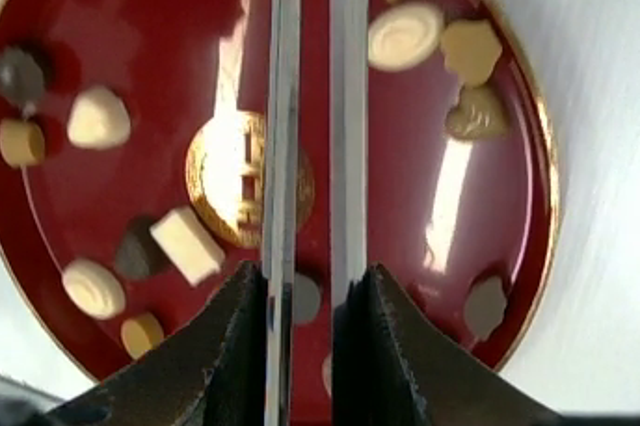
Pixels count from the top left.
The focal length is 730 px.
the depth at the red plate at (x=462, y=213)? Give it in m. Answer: 0.342 m from the camera.
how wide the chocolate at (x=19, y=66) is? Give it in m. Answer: I'd put it at 0.030 m.
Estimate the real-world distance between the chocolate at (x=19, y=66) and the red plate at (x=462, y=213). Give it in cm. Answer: Close to 23.4 cm.
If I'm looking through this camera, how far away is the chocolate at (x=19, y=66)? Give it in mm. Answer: Roughly 370 mm from the viewpoint.
